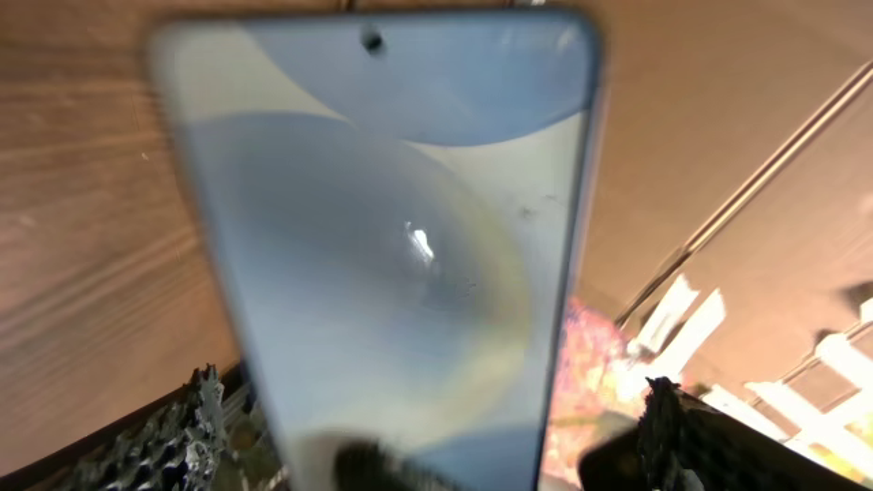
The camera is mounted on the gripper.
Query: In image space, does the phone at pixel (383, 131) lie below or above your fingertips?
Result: Above.
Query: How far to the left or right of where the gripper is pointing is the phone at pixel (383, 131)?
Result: 0.8 centimetres left.
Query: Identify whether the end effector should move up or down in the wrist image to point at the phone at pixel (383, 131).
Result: Up.
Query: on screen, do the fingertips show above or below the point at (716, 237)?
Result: Below.
